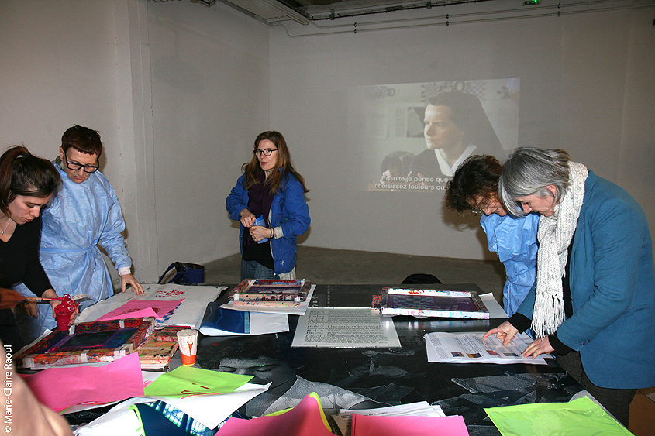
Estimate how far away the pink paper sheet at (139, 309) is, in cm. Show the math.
Edges: (96, 320), (183, 298)
True span ≈ 36.0 cm
Span in pixels = √((183 - 96)² + (320 - 298)²) = 90 px
Focal length ≈ 420 px
Distance from the camera = focal length · true span / span in pixels = 420 · 36.0 / 90 = 168.0 cm
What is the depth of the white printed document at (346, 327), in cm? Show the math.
Edges: (295, 329), (395, 329)
True span ≈ 35.7 cm
Span in pixels = 395 - 295 = 100 px
Distance from the camera = focal length · true span / span in pixels = 420 · 35.7 / 100 = 149.9 cm
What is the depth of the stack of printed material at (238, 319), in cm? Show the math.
Edges: (201, 321), (288, 321)
True span ≈ 32.0 cm
Span in pixels = 288 - 201 = 87 px
Distance from the camera = focal length · true span / span in pixels = 420 · 32.0 / 87 = 154.5 cm
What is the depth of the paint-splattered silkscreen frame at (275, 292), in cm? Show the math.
Edges: (230, 291), (308, 293)
True span ≈ 33.3 cm
Span in pixels = √((308 - 230)² + (293 - 291)²) = 78 px
Distance from the camera = focal length · true span / span in pixels = 420 · 33.3 / 78 = 179.3 cm
